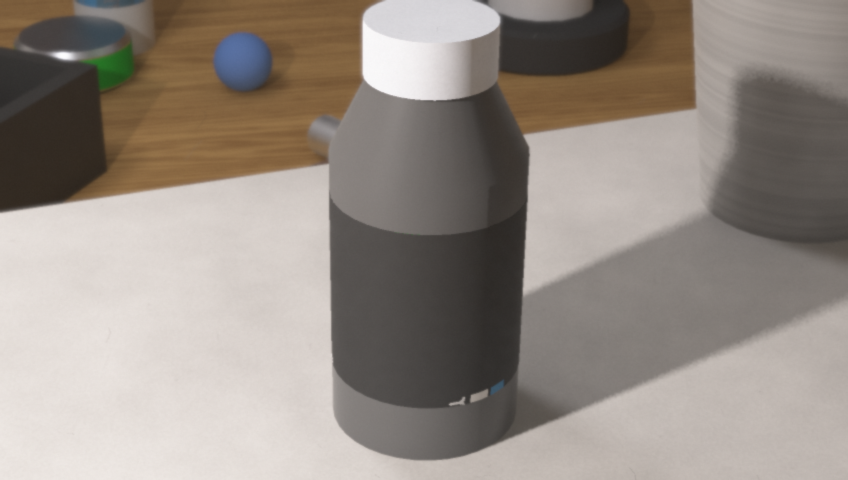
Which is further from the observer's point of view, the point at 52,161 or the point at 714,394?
the point at 52,161

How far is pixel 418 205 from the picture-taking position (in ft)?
1.08

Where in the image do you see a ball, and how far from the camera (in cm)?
[243, 61], 109.4 cm

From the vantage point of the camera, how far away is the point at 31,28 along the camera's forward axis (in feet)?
3.71

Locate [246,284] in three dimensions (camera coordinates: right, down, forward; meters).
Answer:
(-0.050, 0.013, 0.434)

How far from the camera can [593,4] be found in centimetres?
119.5

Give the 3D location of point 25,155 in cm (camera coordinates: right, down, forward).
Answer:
(-23.8, -5.1, 91.4)

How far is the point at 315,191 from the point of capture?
486mm

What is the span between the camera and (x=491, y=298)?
0.35 meters

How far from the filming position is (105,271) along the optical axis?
439 mm

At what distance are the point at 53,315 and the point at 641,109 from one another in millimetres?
742

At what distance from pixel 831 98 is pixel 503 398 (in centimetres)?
14.0

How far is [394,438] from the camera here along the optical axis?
36.1cm

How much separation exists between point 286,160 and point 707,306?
621mm

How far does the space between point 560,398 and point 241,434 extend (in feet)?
0.26

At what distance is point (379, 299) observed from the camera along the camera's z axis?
0.34 meters

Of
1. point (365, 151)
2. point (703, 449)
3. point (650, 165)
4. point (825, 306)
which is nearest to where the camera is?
point (365, 151)
